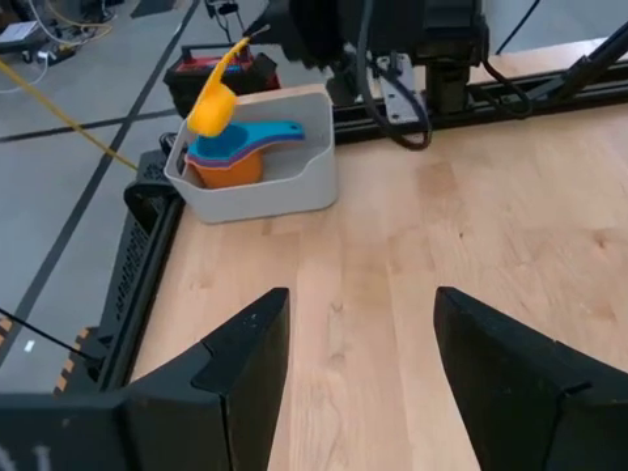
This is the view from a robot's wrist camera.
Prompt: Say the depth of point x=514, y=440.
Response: 7.0 cm.

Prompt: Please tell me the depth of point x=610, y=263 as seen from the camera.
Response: 38.3 cm.

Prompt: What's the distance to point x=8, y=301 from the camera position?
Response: 169.1 cm.

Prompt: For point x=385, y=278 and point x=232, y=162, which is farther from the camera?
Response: Point x=232, y=162.

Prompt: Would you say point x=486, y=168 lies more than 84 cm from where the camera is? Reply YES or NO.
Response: NO.

